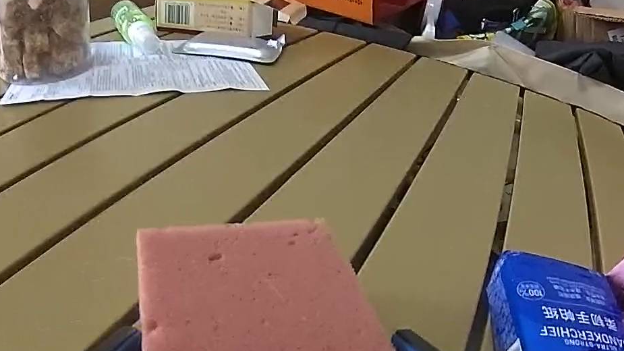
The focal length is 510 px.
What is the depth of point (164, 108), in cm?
34.2
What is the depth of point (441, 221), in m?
0.255
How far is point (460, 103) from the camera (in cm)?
41.1
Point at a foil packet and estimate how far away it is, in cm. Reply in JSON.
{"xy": [235, 47], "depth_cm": 44.3}
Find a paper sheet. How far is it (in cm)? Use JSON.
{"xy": [137, 77], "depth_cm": 38.5}
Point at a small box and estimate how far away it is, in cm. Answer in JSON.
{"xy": [215, 15], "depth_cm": 49.0}
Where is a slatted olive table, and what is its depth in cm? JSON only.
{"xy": [151, 169], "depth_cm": 27.3}
